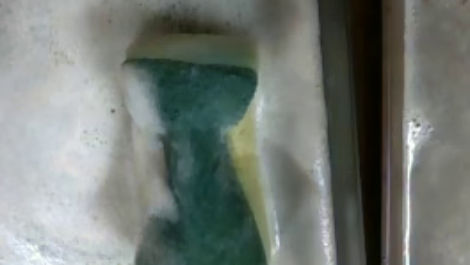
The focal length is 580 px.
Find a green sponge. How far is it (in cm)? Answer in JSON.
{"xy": [189, 72], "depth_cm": 20.3}
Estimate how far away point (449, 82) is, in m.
0.236
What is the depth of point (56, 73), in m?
0.234
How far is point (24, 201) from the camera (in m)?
0.247
